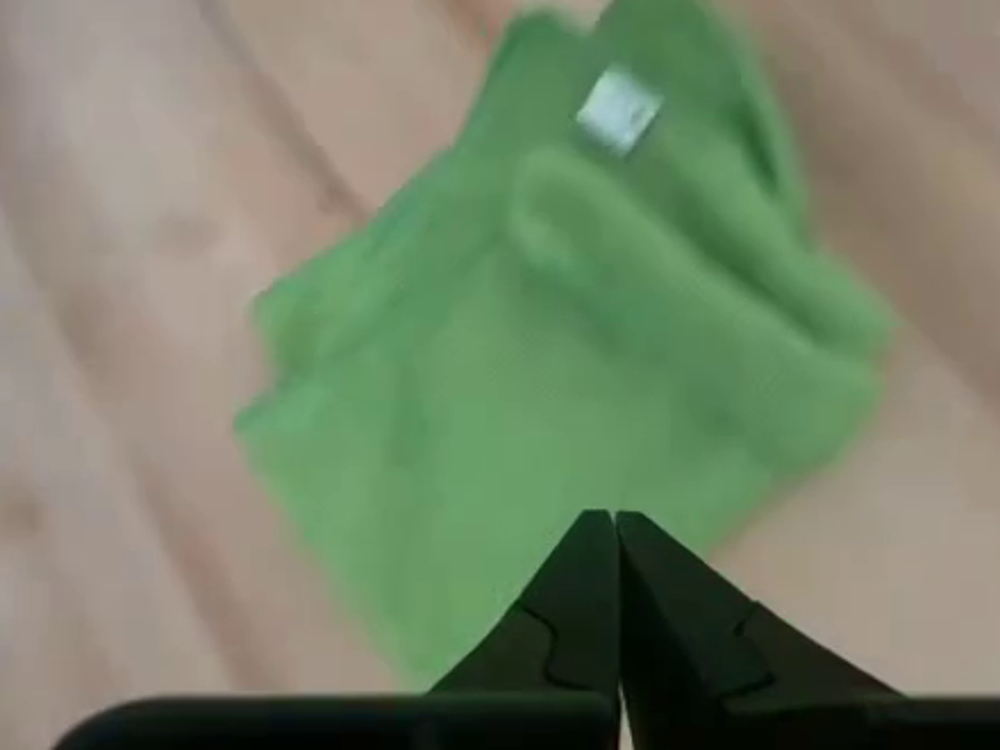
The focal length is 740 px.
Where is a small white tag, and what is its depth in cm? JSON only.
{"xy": [621, 105], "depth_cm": 23.9}
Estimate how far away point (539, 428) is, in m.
0.24
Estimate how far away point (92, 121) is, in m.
0.32
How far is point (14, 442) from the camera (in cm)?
30.8
